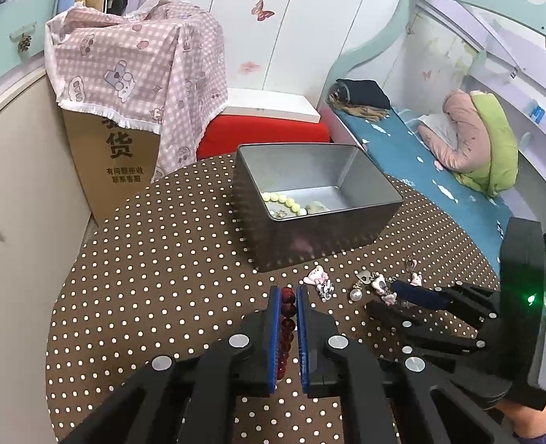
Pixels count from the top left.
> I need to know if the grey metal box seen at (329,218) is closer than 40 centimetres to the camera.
yes
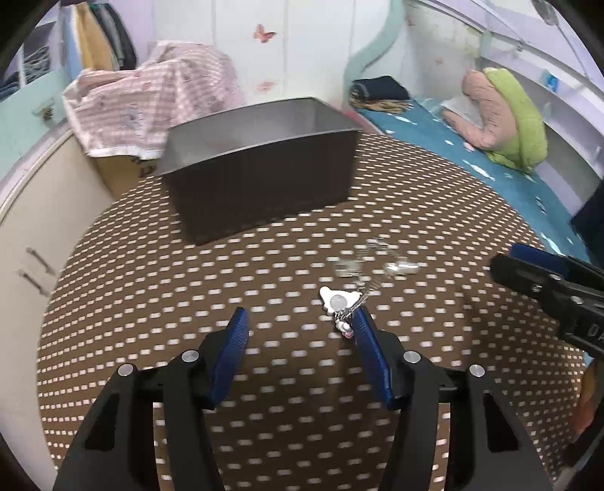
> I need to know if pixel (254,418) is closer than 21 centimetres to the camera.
yes
